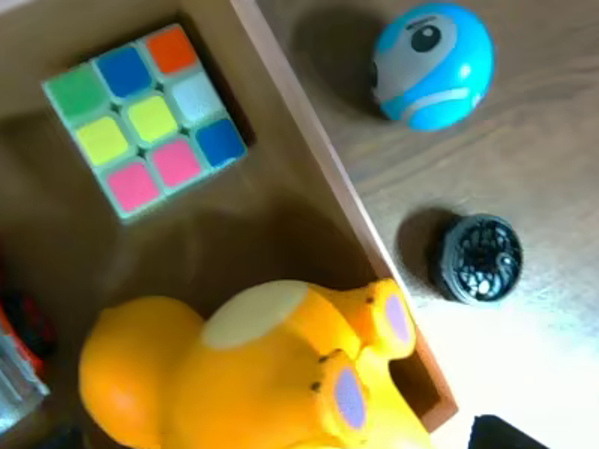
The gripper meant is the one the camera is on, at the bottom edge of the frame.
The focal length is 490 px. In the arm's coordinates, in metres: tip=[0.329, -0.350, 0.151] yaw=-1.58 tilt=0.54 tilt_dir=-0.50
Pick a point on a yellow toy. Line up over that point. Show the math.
Yellow toy: pixel (255, 391)
Spot straight below the gripper: (236, 390)
Gap right in the image: about 0.005 m
Gap up in the image: about 0.000 m
Image right, in the arm's axes = (cos(yaw), sin(yaw)) = (cos(-1.58), sin(-1.58)) = (-0.009, -1.000)
Image up, in the arm's axes = (-sin(yaw), cos(yaw)) = (1.000, -0.009)
Move = gap right * image right + gap up * image up = 0.005 * (-0.009, -1.000) + 0.000 * (1.000, -0.009) = (0.000, -0.005) m
Goal = tip + move = (0.329, -0.350) + (0.000, -0.005) = (0.329, -0.355) m
Distance to move = sqrt(0.000^2 + (-0.005)^2) = 0.005 m
Already lined up (within 0.02 m)? 0.005 < 0.02, so yes
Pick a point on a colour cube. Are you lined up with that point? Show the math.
Colour cube: pixel (138, 105)
Spot straight below the gripper: (236, 390)
Gap right in the image: about -0.029 m
Gap up in the image: about 0.097 m
Image right, in the arm's axes = (cos(yaw), sin(yaw)) = (cos(-1.58), sin(-1.58)) = (-0.009, -1.000)
Image up, in the arm's axes = (-sin(yaw), cos(yaw)) = (1.000, -0.009)
Move = gap right * image right + gap up * image up = -0.029 * (-0.009, -1.000) + 0.097 * (1.000, -0.009) = (0.097, 0.028) m
Goal = tip + move = (0.329, -0.350) + (0.097, 0.028) = (0.426, -0.322) m
Distance to move = sqrt(0.097^2 + 0.028^2) = 0.101 m
Lined up (within 0.02 m)? 0.101 >= 0.02, so no
